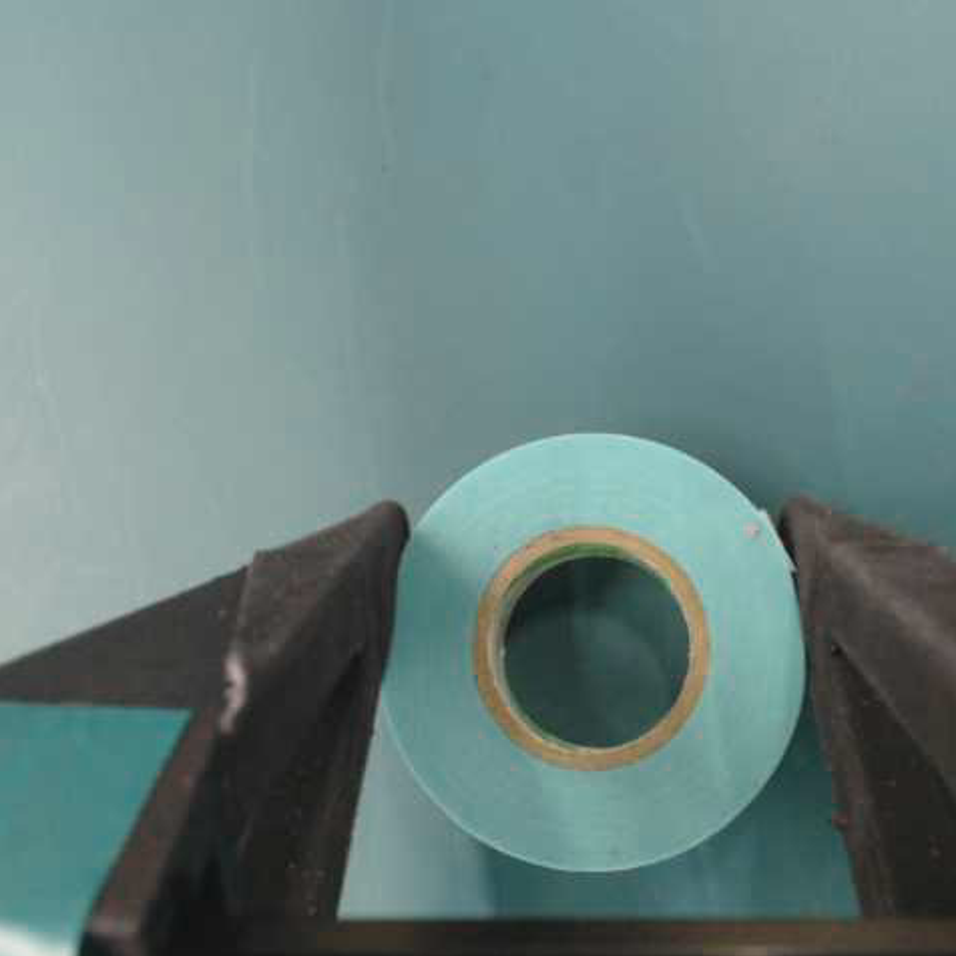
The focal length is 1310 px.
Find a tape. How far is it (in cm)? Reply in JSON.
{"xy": [549, 802], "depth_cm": 15.6}
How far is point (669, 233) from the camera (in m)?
0.179
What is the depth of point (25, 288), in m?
0.189
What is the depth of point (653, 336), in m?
0.177
